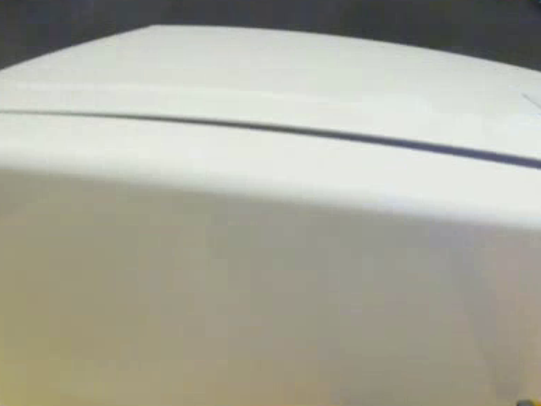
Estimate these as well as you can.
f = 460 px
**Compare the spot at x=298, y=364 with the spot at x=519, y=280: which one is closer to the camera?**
the spot at x=519, y=280

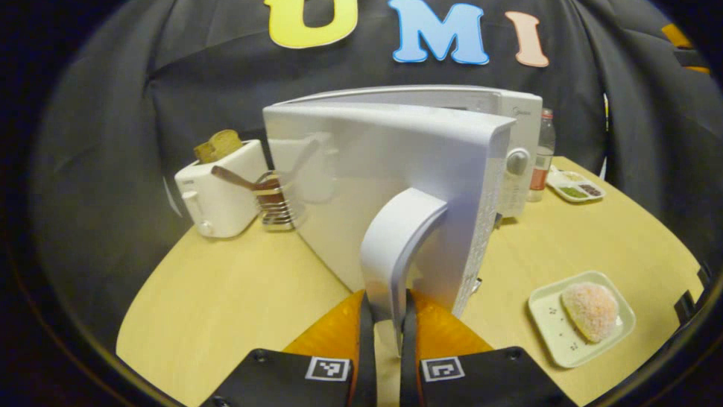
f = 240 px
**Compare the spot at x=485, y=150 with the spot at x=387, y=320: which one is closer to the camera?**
the spot at x=485, y=150

